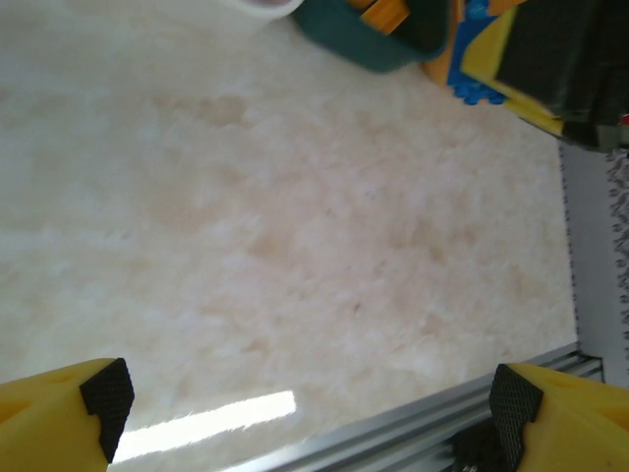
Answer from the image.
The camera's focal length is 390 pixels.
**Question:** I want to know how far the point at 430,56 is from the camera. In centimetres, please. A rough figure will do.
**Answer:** 36 cm

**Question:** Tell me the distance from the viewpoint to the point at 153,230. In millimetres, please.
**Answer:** 274 mm

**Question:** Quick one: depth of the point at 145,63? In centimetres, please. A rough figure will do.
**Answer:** 28 cm

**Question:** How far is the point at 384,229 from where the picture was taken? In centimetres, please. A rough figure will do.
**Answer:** 40 cm

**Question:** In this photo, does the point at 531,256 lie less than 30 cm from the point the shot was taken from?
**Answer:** No

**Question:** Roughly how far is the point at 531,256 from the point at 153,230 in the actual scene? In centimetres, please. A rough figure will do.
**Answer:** 52 cm

